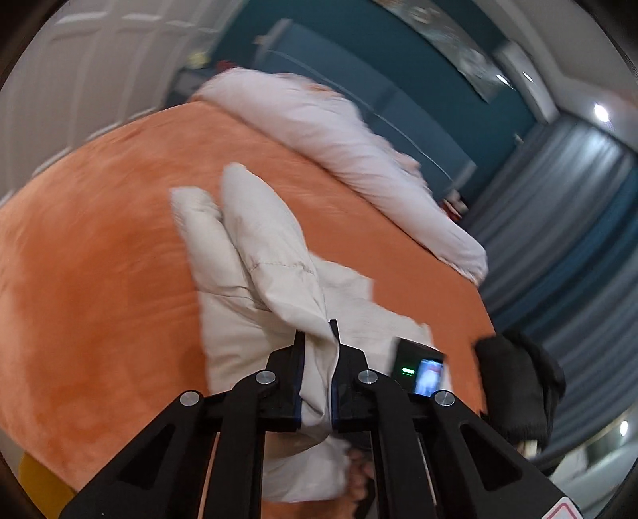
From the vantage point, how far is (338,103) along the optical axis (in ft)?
3.90

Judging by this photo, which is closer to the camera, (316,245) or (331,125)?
(316,245)

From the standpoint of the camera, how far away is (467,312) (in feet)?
3.03

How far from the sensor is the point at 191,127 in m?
0.58

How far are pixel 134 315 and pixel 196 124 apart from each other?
2.163 ft

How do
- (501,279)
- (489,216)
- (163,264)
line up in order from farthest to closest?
(489,216)
(501,279)
(163,264)

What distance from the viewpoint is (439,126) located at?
5.110ft

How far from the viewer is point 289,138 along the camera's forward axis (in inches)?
33.84

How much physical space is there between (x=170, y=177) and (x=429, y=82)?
1955 millimetres

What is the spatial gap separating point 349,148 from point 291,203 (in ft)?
1.41

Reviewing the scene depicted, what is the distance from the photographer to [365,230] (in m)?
0.79

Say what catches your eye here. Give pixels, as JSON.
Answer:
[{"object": "orange bedspread", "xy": [99, 240]}, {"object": "white padded jacket", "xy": [254, 248]}]

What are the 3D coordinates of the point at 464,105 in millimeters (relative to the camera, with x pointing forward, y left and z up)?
(1466, -1209, 1365)

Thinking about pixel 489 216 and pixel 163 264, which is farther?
pixel 489 216

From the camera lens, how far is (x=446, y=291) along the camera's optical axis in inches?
35.99

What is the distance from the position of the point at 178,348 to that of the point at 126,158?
0.41 meters

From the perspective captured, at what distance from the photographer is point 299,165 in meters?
0.84

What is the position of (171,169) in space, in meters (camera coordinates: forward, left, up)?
(0.423, 0.318, 0.210)
